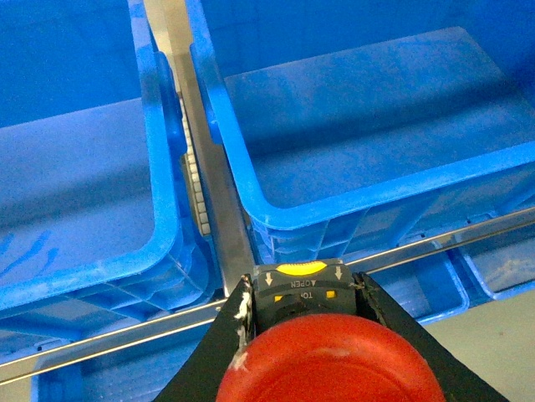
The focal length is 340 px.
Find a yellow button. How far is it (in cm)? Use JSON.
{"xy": [296, 270], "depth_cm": 8.9}
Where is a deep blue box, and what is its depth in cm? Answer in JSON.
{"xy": [104, 251], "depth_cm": 37.9}
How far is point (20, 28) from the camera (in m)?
0.350
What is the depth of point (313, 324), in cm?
6.5
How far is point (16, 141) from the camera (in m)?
0.445
